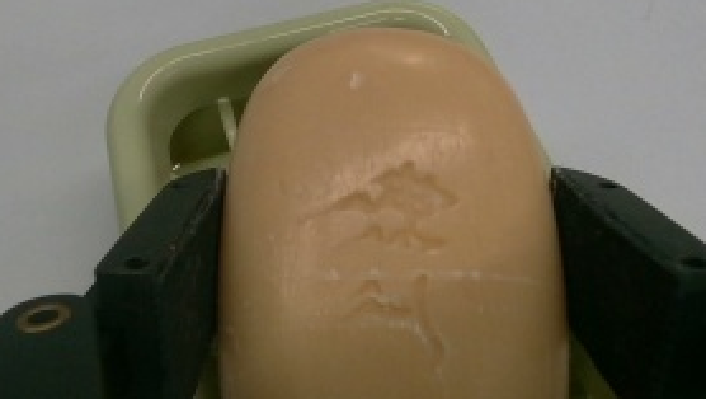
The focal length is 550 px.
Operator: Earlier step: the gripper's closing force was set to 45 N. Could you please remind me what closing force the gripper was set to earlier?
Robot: The gripper's closing force was set to 45 N.
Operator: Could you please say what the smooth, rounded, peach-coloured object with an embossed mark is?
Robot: A bar of soap.
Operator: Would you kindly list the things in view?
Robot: A bar of soap, a plastic dish and two dark gripper jaws are in view on a plain surface.
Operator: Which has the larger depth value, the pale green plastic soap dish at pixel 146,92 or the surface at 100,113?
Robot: the surface at 100,113
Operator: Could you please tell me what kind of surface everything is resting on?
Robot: A plain, light grey surface.
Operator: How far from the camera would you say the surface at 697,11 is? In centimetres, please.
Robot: 17.5 cm
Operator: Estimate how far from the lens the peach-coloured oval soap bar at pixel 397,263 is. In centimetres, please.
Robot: 7.6 cm
